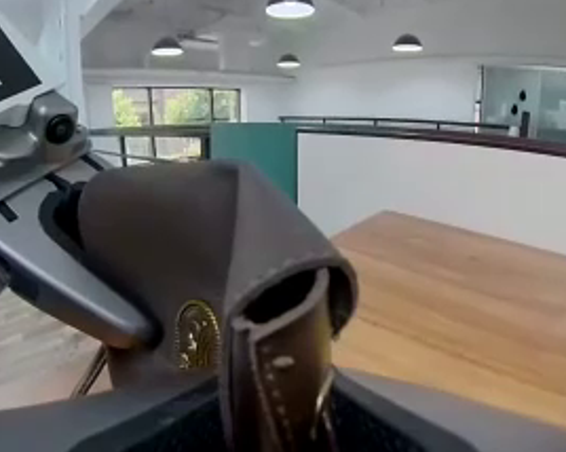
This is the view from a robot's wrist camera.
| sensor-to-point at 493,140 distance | 66.9 cm |
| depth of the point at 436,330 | 40.7 cm |
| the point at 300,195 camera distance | 113.6 cm |
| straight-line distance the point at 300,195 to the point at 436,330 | 78.7 cm |
